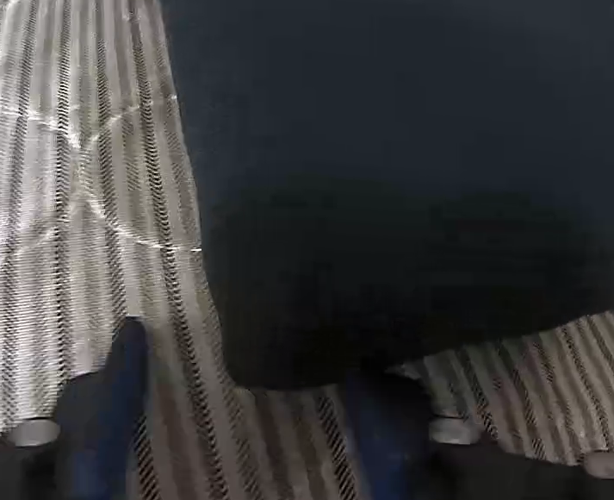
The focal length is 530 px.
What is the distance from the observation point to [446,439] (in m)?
0.084

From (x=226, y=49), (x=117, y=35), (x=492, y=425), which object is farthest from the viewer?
(x=117, y=35)

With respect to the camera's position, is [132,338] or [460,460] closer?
[460,460]

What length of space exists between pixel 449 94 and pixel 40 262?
118 mm

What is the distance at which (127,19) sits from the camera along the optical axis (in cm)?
20.7

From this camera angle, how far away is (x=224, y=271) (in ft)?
0.336

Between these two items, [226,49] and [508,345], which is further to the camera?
[508,345]

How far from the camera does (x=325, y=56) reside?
11.7 centimetres

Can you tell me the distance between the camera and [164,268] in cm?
14.6

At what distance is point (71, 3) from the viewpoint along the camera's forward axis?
0.206 metres

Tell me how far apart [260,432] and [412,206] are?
0.067 m

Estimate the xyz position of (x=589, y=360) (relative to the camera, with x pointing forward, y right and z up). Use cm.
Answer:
(16.3, 9.8, -4.0)

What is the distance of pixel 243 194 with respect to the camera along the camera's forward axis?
10.0 centimetres

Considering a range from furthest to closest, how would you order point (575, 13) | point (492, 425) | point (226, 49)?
point (575, 13)
point (492, 425)
point (226, 49)

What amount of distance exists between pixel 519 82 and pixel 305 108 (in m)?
0.061

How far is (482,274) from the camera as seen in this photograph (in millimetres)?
106

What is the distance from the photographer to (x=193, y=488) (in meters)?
0.115

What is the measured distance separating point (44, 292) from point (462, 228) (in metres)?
0.107

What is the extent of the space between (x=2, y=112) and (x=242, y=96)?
109 millimetres

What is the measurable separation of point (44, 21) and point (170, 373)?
6.55 inches

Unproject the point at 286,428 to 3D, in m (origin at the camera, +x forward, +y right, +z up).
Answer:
(0.129, -0.004, -0.045)

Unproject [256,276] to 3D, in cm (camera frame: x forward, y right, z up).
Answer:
(9.9, -0.9, -0.5)

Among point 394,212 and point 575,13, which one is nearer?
point 394,212
